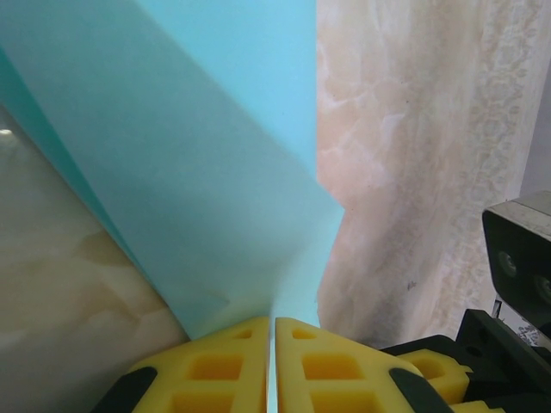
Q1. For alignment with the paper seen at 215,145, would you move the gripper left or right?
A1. left

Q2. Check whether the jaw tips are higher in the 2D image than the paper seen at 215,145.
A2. no

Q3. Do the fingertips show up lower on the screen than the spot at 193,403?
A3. no

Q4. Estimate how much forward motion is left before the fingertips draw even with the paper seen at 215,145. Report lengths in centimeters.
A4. 0.6 centimeters

